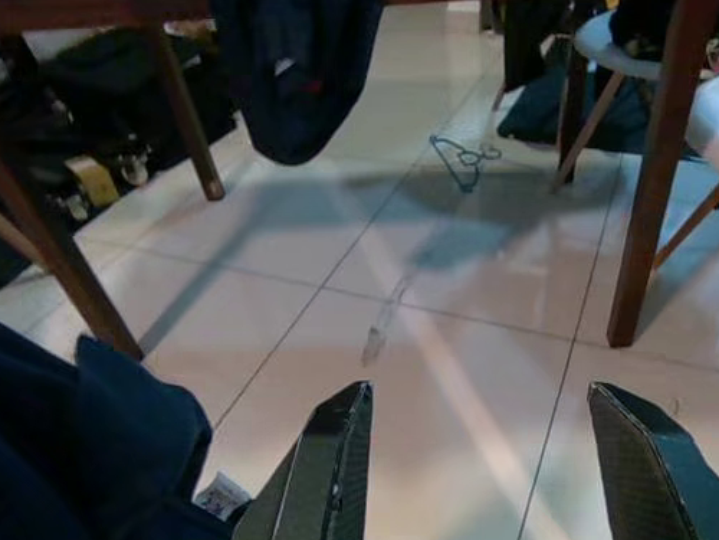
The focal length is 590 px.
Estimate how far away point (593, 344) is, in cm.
109.6
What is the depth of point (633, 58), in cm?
109.4
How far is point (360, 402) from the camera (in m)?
0.10
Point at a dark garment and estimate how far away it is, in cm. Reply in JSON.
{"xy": [296, 41], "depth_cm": 65.4}
